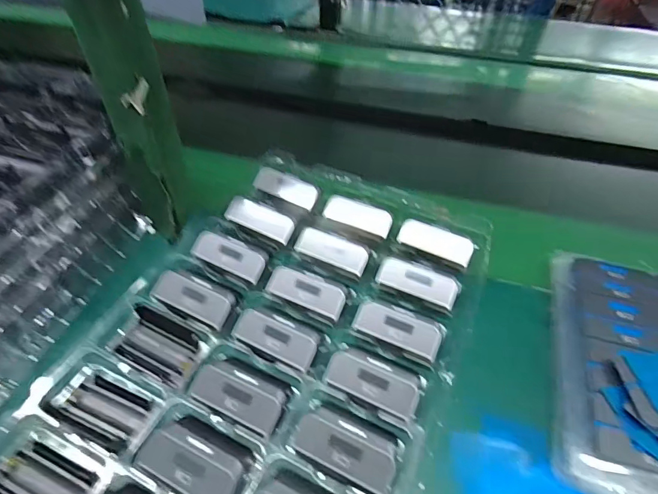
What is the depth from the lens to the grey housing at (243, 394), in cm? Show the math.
Edges: (197, 371), (280, 416)
True size parallel to the image plane: about 7.6 cm
Apparent size = sqrt((280 - 197)^2 + (416 - 371)^2) = 94 px
Focal length: about 410 px
Distance = focal length * true size / apparent size = 410 * 7.6 / 94 = 33.1 cm
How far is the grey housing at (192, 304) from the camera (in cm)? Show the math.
Edges: (158, 278), (229, 314)
True size parallel to the image plane: about 7.5 cm
Apparent size = sqrt((229 - 158)^2 + (314 - 278)^2) = 80 px
Distance = focal length * true size / apparent size = 410 * 7.5 / 80 = 38.4 cm
